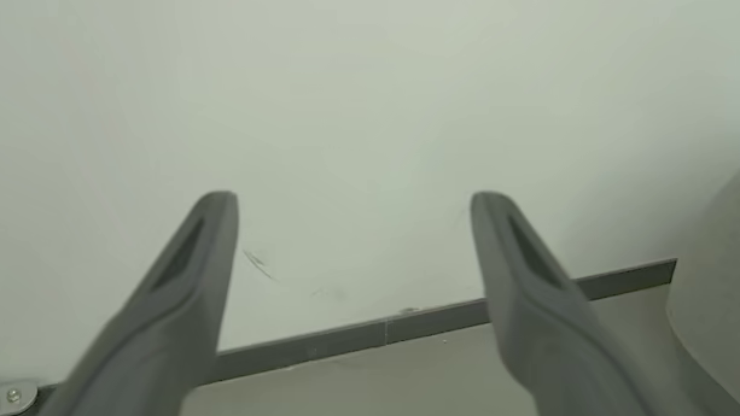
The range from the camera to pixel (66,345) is 77.2 cm.
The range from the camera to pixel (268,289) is 80.6 cm.
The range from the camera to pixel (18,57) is 58.7 cm.
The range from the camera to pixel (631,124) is 80.6 cm.
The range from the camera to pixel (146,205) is 70.1 cm.
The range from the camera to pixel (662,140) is 83.2 cm.
